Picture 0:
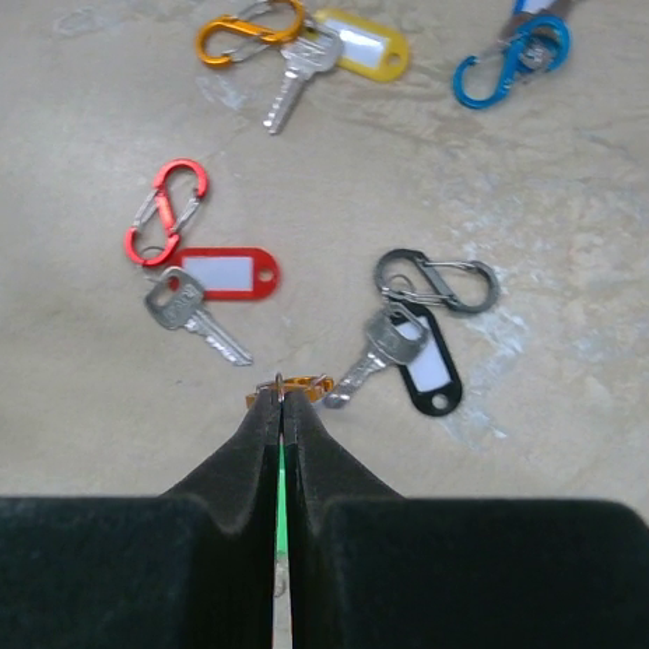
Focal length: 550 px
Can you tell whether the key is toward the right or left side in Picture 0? left
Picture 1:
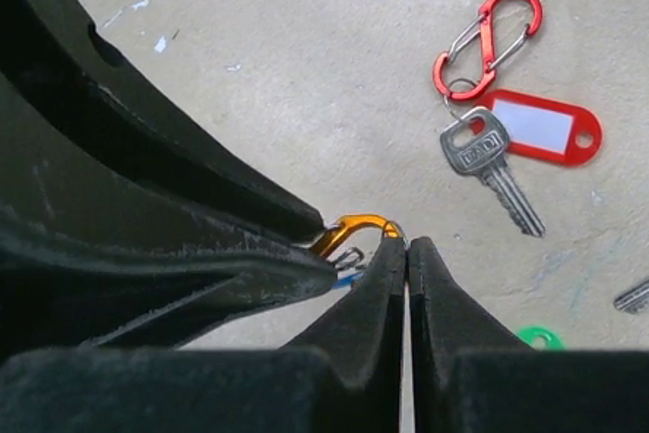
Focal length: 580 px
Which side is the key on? right
